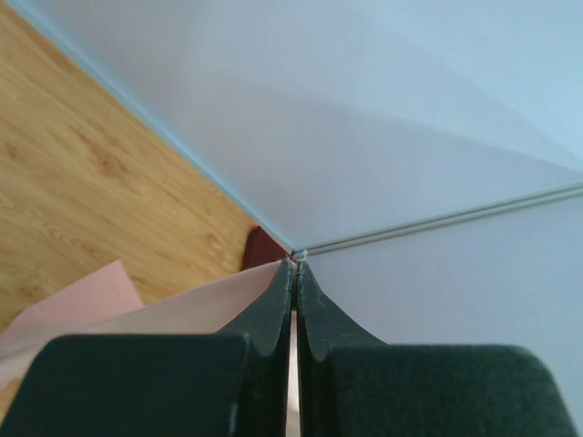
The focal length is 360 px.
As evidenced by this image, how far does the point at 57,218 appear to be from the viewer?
0.60 m

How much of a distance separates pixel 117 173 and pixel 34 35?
0.28 m

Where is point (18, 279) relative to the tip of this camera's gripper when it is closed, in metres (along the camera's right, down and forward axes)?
(-0.419, 0.067, 0.380)

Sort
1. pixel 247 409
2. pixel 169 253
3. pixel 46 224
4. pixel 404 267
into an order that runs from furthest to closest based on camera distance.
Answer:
pixel 404 267 > pixel 169 253 > pixel 46 224 > pixel 247 409

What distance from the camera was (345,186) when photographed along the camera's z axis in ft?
3.28

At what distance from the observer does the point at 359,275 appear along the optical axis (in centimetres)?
114.4

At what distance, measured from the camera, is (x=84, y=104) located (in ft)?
2.27

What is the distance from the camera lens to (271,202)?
1.08m

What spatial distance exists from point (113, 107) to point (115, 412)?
2.787ft

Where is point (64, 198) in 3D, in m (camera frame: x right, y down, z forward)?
(-0.408, -0.039, 0.615)

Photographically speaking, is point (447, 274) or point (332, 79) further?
point (447, 274)

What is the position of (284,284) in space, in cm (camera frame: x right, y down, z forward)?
(-0.4, 2.1, 11.6)

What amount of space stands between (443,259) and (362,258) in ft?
0.83

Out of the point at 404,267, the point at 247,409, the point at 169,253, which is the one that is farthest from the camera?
the point at 404,267

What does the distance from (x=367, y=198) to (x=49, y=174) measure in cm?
76.4

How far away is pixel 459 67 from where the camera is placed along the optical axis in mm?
686

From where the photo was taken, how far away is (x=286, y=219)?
115.0 centimetres

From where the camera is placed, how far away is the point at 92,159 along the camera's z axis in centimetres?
67.9

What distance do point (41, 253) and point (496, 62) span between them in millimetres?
873

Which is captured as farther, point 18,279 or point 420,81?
point 420,81

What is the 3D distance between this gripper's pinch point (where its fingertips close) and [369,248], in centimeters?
105.7

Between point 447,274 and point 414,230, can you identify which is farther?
point 414,230

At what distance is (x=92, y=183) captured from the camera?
0.67 metres

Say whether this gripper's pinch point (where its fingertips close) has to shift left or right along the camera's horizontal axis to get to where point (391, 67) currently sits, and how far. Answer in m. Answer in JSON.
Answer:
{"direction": "right", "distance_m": 0.186}

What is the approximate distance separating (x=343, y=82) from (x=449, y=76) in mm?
209

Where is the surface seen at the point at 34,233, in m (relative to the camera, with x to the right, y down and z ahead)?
(-0.421, 0.020, 0.561)

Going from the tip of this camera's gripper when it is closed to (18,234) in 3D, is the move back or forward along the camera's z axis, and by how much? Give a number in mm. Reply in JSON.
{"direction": "forward", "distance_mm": 394}
